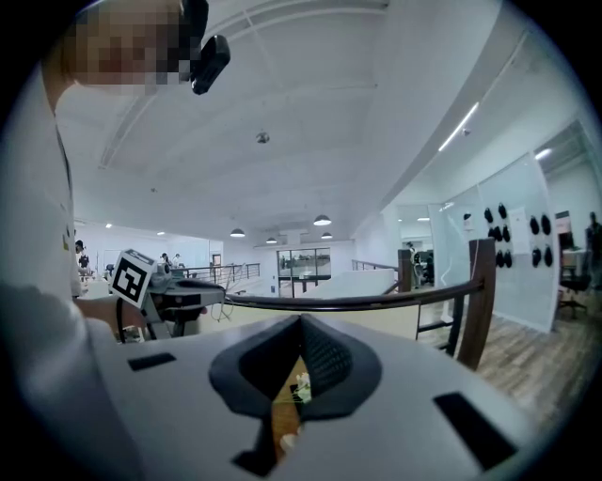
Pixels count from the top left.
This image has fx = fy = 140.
Q: Estimate the real-world distance between the surface at (374, 190) and the surface at (250, 252).
(a) 62.52m
(b) 13.05m
(c) 5.96m
(d) 28.56m
A: c
Q: Which is at a greater distance from the camera, the surface at (283, 162) or the surface at (374, 190)?
(a) the surface at (283, 162)
(b) the surface at (374, 190)
A: a
Q: Distance of the surface at (429, 188) relative to the surface at (405, 151)?
(a) 3.53m
(b) 5.08m
(c) 1.71m
(d) 2.46m
A: d
Q: Is the surface at (405, 151) more than 2m from where the picture was taken?
(a) Yes
(b) No
A: b
